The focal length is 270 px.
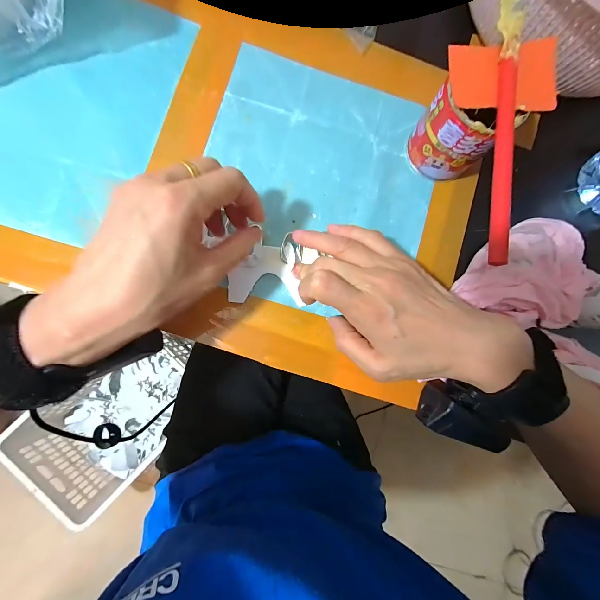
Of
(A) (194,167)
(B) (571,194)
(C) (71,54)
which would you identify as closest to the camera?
(A) (194,167)

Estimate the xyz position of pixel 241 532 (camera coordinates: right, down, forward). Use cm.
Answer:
(-4.8, 19.1, 21.8)

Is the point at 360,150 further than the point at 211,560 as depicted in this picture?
Yes

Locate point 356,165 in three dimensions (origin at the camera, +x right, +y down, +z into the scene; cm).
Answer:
(5.4, -12.9, 25.6)

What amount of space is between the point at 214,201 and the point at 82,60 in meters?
0.24

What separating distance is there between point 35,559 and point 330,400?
1.17 m

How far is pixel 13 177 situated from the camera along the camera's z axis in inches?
9.29

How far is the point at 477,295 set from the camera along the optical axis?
8.81 inches

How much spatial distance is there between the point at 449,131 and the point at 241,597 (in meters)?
0.36

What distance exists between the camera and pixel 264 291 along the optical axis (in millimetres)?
241

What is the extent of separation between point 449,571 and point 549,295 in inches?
47.61

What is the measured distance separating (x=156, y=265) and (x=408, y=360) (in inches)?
6.70

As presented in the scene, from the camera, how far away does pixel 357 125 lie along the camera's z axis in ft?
0.85

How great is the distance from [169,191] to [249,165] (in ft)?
0.44

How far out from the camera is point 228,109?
10.09 inches

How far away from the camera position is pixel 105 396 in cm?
83.7

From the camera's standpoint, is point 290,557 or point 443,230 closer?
point 290,557

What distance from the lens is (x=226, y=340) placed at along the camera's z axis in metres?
0.23

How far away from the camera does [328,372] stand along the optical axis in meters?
0.24

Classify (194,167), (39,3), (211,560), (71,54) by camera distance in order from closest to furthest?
(194,167) → (211,560) → (39,3) → (71,54)

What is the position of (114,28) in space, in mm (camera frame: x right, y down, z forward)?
(-173, -254, 249)

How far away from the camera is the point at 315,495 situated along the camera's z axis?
0.28 meters

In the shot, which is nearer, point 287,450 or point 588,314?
point 588,314
